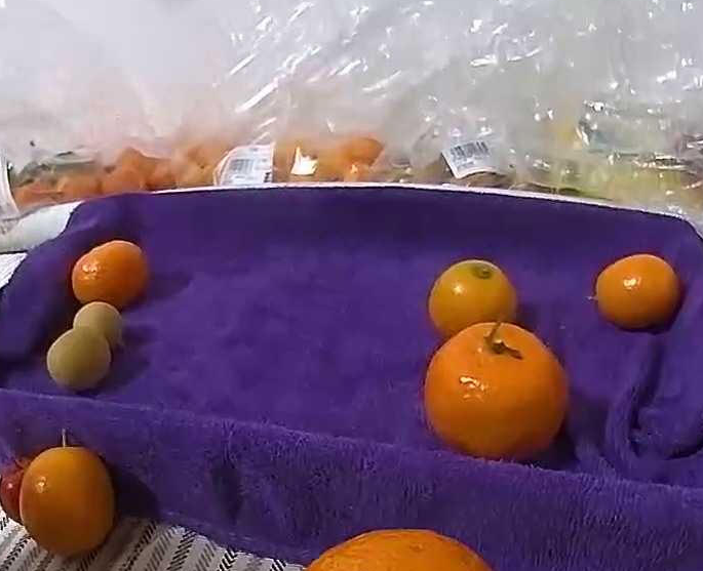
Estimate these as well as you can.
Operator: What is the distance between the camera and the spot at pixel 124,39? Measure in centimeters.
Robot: 47.9 cm
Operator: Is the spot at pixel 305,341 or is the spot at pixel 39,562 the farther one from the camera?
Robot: the spot at pixel 305,341
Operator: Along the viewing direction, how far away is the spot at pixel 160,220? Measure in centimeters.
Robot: 38.0 cm
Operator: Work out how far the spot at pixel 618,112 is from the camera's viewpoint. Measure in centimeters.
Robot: 35.1 cm
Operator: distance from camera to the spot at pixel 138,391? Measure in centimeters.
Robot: 25.0 cm
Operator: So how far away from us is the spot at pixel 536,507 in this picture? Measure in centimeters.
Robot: 13.4 cm
